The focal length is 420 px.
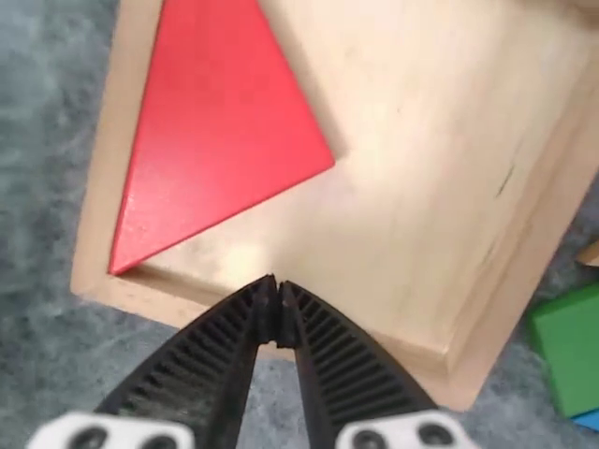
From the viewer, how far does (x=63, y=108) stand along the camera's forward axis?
0.14 metres

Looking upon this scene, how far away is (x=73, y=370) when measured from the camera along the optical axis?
16.4 centimetres

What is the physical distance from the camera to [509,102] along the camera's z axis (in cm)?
12.6

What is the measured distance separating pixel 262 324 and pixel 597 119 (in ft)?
0.36

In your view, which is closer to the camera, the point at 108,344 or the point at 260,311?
the point at 260,311

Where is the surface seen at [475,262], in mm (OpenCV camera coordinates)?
(59, 14, 140)

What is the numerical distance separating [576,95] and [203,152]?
0.11m

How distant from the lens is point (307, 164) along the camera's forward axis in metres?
0.13

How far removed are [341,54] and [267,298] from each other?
0.08m

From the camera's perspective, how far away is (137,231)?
14.7 cm

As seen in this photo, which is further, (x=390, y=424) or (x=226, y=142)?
(x=226, y=142)

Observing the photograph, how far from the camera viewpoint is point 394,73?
128mm

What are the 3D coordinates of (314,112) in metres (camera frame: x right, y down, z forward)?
(0.006, -0.034, 0.134)

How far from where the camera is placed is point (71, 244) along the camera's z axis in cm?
15.1

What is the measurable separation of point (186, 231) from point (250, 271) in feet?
0.09

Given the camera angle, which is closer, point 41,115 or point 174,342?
point 174,342

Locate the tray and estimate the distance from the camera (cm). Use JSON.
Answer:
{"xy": [441, 159], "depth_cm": 13.2}

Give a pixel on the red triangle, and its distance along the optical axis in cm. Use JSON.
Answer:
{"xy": [216, 140], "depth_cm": 13.6}

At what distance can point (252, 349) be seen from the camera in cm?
11.1
